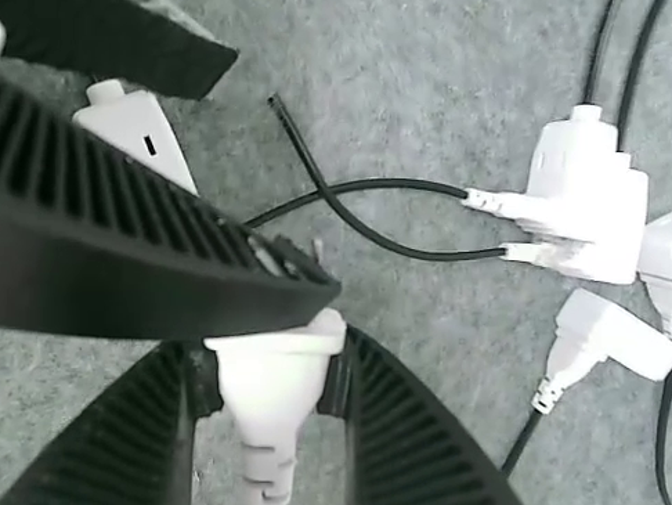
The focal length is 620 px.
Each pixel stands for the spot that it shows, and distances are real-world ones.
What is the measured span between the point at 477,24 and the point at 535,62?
0.110ft

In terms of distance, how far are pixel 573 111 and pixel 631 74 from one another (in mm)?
46

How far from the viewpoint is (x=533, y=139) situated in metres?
0.281

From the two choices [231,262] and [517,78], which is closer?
[231,262]

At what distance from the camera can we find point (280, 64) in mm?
233

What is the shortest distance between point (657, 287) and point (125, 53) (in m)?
0.275

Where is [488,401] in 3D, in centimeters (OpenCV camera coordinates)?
(7.1, 7.0, 29.5)

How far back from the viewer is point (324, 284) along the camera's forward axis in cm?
10.4

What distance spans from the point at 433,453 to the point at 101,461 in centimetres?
4.8

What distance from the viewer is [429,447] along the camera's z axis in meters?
0.095

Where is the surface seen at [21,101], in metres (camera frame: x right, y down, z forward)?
(-0.038, -0.018, 0.075)

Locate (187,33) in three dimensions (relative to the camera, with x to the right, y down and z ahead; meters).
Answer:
(-0.030, -0.044, 0.123)

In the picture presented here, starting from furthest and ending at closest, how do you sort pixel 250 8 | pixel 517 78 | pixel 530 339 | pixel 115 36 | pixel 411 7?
pixel 530 339, pixel 517 78, pixel 411 7, pixel 250 8, pixel 115 36

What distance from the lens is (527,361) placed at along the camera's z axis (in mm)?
300

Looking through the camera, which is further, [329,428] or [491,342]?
[491,342]

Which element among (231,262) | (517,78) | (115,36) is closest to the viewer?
(231,262)

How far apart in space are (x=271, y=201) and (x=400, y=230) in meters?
0.058

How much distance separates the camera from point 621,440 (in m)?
0.332

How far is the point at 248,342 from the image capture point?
0.111 meters

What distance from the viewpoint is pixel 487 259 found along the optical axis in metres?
0.283

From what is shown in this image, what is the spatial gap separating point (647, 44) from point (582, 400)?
0.570 ft

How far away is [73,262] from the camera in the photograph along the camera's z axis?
2.79 inches
